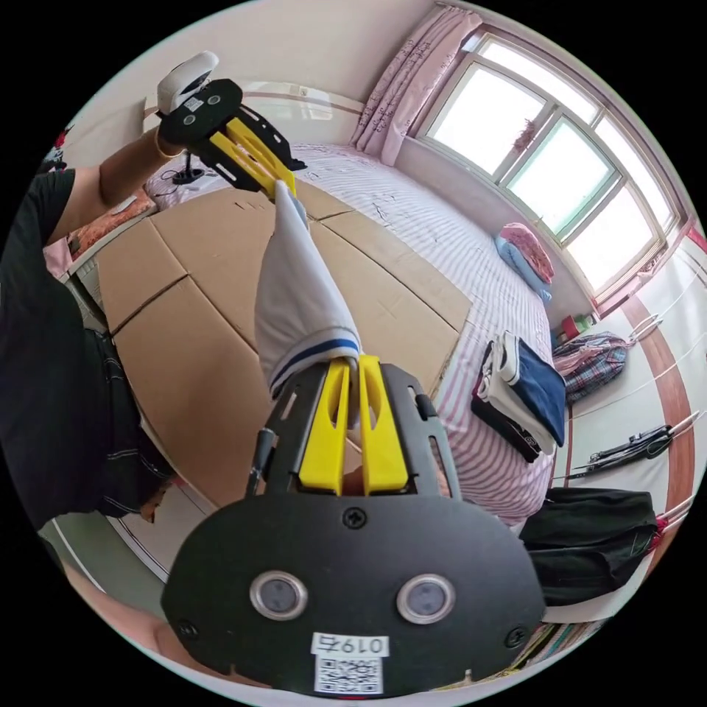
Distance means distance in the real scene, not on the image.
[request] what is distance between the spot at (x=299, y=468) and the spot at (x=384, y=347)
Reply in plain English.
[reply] 0.519 meters
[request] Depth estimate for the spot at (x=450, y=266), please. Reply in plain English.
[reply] About 1.003 meters from the camera.
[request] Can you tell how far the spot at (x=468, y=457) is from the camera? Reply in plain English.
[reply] The depth is 0.552 meters.
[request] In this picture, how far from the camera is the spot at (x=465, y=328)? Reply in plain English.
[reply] Somewhere near 0.752 meters.
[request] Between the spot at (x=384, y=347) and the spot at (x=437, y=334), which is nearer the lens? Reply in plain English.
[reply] The spot at (x=384, y=347), it seems.
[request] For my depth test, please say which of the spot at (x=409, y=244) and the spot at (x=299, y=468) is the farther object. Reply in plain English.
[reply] The spot at (x=409, y=244) sits farther back.
